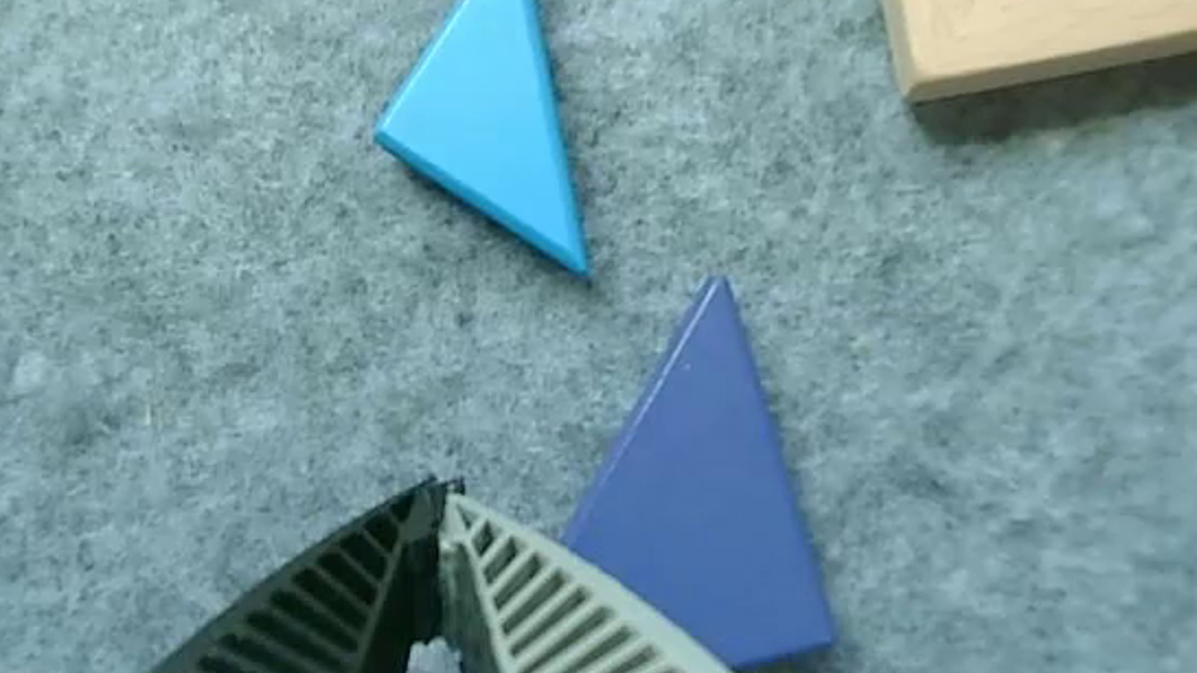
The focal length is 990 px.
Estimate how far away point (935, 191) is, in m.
0.125
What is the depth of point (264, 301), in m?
0.142
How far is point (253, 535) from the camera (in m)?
0.141
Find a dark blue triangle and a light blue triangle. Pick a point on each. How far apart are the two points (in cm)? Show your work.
Dark blue triangle: at (698, 485), depth ≈ 12.0 cm
Light blue triangle: at (487, 101), depth ≈ 12.8 cm
Offset in the image plane ≈ 5.5 cm
Depth offset = 12.8 - 12.0 = 0.8 cm
Distance = √(offset in the image plane² + depth offset²) = √(5.5² + 0.8²) = 5.6 cm
